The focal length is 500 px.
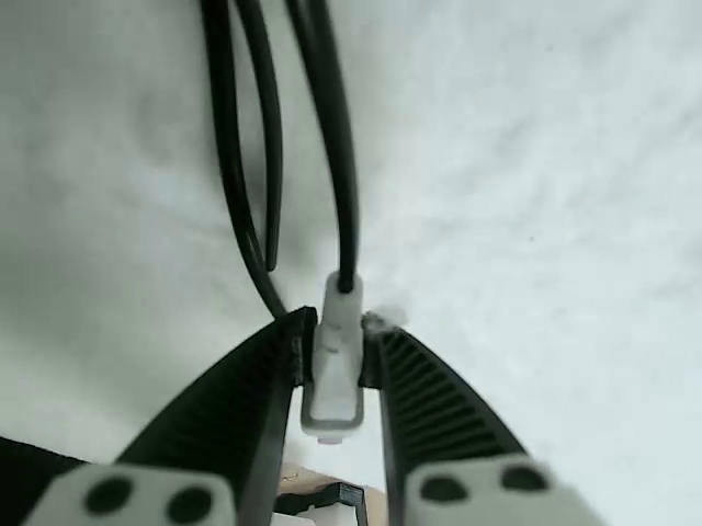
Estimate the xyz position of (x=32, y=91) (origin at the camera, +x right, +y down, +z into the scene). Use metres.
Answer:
(-0.071, -0.038, 0.114)

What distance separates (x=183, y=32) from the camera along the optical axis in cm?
10.3

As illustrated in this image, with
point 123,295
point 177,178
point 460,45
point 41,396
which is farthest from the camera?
point 41,396

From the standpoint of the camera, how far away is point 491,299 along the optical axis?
14.5 centimetres

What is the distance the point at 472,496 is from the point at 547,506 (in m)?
0.010

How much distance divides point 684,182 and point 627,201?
1.2cm

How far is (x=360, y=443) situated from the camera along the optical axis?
19.9 cm

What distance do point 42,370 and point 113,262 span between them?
2.71 inches

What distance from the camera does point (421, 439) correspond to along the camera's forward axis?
0.090 meters

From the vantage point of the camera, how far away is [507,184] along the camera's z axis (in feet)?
0.396

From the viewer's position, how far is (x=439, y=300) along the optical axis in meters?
0.147

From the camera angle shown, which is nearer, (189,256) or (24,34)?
(24,34)

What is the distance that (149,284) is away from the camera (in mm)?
151

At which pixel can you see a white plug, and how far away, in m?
[332, 367], 0.120 m

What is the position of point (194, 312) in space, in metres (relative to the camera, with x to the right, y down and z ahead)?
(-0.047, 0.018, 0.157)

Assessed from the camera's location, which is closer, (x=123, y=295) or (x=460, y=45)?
(x=460, y=45)

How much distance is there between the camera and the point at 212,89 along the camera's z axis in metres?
0.109

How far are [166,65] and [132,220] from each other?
0.152ft
